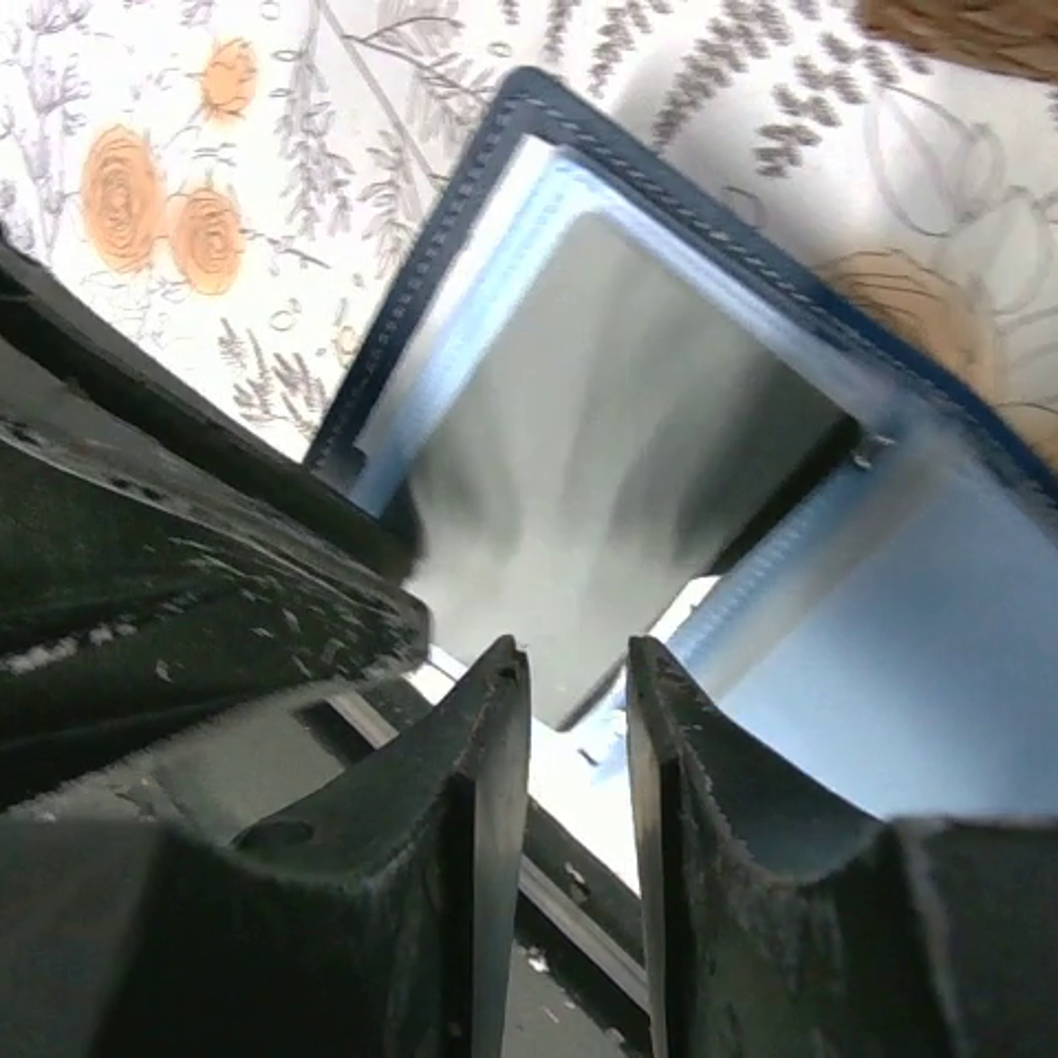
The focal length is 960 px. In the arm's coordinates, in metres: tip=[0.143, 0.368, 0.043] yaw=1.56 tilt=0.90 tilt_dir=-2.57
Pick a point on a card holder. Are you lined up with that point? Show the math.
Card holder: pixel (633, 424)
Going straight down, the gripper lands at: (696, 609)
Offset right in the picture ≈ 0.004 m
Offset up in the picture ≈ 0.036 m
Picture right, in the arm's axes = (cos(yaw), sin(yaw)) = (cos(1.56), sin(1.56)) = (0.011, 1.000)
Picture up, in the arm's axes = (-sin(yaw), cos(yaw)) = (-1.000, 0.011)
Move = offset right × picture right + offset up × picture up = 0.004 × (0.011, 1.000) + 0.036 × (-1.000, 0.011) = (-0.036, 0.004) m
Goal = tip + move = (0.143, 0.368) + (-0.036, 0.004) = (0.107, 0.372) m
Distance to move = √((-0.036)² + 0.004²) = 0.036 m
Lined up (within 0.02 m)? 0.036 ≥ 0.02, so no
